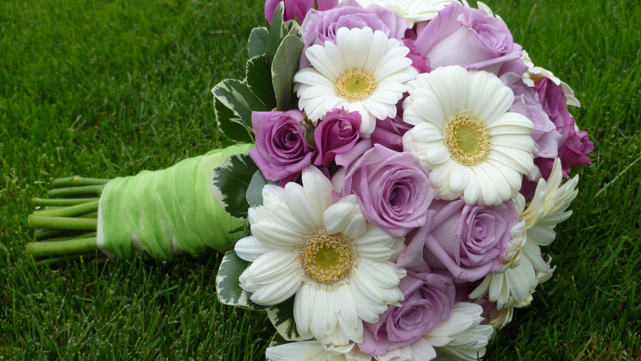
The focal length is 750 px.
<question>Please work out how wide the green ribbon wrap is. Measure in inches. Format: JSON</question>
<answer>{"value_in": 2.4}</answer>
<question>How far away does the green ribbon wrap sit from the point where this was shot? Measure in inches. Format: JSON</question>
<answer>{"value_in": 21.0}</answer>
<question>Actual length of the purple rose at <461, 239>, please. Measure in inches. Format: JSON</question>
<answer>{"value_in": 2.7}</answer>
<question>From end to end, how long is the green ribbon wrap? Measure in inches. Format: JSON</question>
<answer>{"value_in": 5.0}</answer>
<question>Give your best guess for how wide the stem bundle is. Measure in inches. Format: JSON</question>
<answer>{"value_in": 2.7}</answer>
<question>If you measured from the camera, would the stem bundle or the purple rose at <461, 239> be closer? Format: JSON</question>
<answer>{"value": "purple rose"}</answer>
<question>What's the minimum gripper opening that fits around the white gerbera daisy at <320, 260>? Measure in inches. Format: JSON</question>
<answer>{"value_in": 3.7}</answer>
